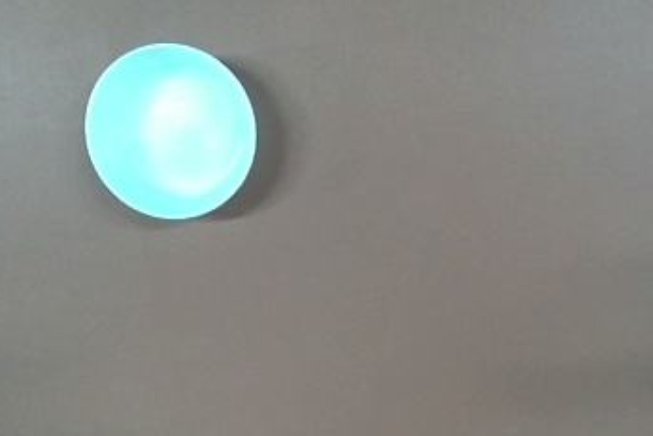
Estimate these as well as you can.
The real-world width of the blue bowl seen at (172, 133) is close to 12.1 cm.
